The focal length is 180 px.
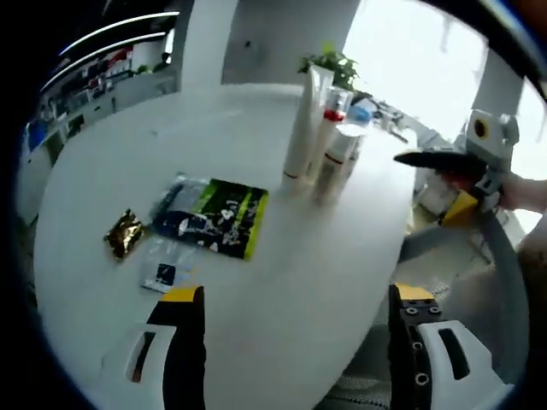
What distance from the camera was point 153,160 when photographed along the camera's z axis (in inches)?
10.62

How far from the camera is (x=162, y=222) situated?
18.9 cm

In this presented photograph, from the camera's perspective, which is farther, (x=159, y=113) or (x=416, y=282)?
(x=159, y=113)

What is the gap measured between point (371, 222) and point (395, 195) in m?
0.141

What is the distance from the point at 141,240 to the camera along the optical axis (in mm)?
165

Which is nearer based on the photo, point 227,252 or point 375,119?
point 227,252

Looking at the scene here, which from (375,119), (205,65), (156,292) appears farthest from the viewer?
(205,65)

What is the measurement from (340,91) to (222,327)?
31.4 cm

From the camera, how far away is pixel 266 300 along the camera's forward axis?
0.164 metres

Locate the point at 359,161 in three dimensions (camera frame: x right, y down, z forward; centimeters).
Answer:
(17.3, -12.2, 42.3)

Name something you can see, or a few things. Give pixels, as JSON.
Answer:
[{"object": "small clear packet", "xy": [167, 269]}, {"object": "small gold packet", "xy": [124, 233]}]

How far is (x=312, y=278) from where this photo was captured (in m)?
0.191

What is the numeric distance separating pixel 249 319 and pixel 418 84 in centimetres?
245.4

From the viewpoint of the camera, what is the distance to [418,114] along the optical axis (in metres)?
1.497

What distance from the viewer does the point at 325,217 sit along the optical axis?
0.855ft

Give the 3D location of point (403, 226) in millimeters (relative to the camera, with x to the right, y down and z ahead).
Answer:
(209, 30, 288)

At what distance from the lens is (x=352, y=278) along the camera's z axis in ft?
0.656

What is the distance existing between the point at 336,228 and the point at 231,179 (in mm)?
176
